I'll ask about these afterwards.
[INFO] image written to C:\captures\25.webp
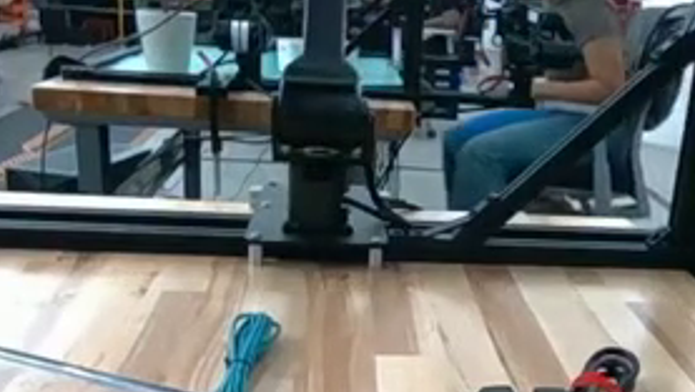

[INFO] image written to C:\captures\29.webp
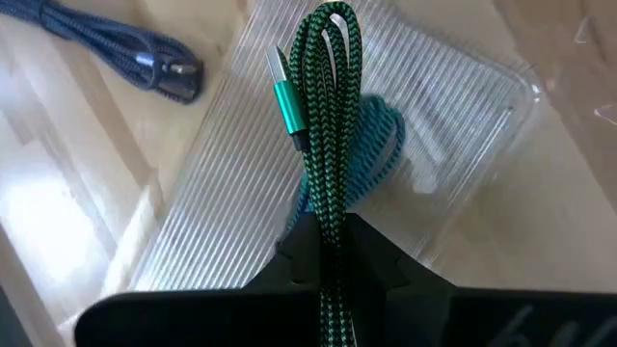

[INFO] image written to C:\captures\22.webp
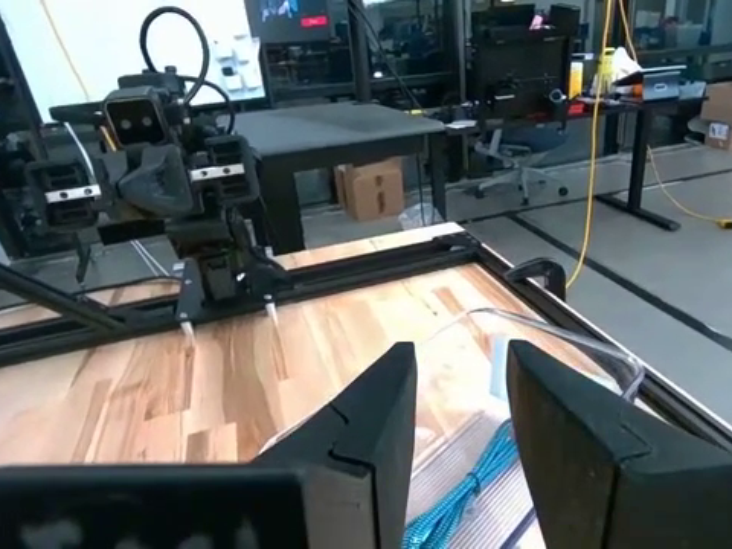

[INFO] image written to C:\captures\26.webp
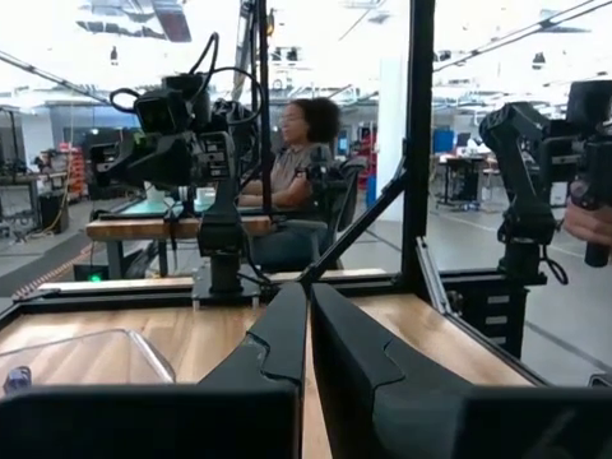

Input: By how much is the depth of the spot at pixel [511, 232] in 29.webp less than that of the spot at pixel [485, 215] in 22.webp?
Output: 124.8 inches
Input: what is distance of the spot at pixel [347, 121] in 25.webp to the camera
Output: about 29.4 inches
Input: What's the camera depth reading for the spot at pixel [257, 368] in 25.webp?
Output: about 22.0 inches
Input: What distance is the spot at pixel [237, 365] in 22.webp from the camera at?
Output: about 22.8 inches
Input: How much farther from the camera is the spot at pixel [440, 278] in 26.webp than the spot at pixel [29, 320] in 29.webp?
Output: 23.1 inches
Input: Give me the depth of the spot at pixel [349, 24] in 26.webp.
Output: about 203.6 inches
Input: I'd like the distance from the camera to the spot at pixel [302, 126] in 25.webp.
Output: about 29.4 inches
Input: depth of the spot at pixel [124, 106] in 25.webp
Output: about 72.2 inches
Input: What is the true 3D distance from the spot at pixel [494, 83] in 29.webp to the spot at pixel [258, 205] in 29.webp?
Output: about 4.7 inches
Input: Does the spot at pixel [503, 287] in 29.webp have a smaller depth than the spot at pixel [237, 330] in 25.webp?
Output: yes
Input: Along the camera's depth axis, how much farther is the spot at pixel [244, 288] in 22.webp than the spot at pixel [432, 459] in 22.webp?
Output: about 11.1 inches
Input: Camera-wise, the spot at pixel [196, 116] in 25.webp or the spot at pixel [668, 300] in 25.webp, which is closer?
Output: the spot at pixel [668, 300] in 25.webp
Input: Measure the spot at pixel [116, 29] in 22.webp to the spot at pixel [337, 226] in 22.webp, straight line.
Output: about 61.2 inches
